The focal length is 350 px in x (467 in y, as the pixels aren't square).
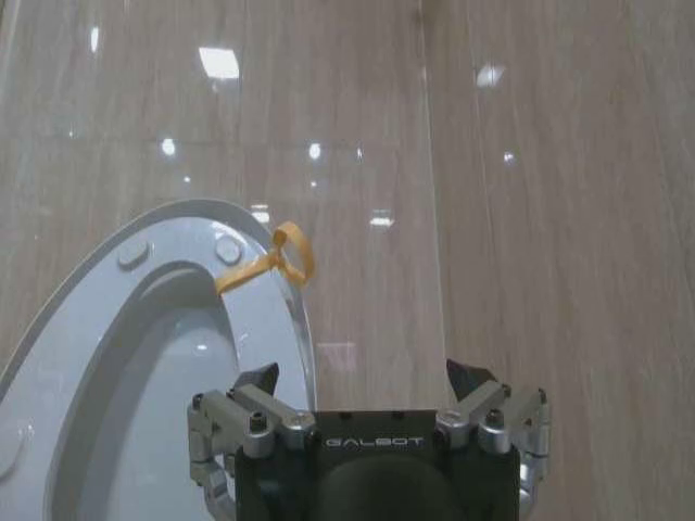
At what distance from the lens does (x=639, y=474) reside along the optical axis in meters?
0.316

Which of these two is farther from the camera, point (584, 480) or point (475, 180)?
point (475, 180)

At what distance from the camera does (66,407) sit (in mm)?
406

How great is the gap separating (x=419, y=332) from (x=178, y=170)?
24.66 inches

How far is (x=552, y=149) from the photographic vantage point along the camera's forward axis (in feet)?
1.452

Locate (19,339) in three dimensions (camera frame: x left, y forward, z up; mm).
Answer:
(670, 704, -109)

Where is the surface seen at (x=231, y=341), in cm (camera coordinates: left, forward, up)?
(17.4, 51.1, -8.1)

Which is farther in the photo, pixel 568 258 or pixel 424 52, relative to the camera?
pixel 424 52

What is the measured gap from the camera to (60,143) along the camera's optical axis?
2.650ft

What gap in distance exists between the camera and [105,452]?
44.0cm

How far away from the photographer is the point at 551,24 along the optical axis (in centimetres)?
45.1

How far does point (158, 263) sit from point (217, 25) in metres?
0.640

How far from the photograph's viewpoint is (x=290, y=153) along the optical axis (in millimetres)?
865

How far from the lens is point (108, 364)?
0.447 metres

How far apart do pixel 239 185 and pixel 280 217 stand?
116mm

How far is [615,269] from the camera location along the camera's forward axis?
1.132 feet

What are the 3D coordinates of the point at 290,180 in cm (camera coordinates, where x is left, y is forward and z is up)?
(14.6, 84.9, 15.6)

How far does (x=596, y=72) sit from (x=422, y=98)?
59.1 centimetres

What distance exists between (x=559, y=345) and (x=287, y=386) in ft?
1.082

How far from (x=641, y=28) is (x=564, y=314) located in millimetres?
228

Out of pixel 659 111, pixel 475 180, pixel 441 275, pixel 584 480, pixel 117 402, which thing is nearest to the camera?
pixel 659 111

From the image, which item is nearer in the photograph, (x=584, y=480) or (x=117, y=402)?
(x=584, y=480)

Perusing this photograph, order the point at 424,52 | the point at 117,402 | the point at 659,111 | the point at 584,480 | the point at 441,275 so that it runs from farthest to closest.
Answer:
the point at 424,52
the point at 441,275
the point at 117,402
the point at 584,480
the point at 659,111
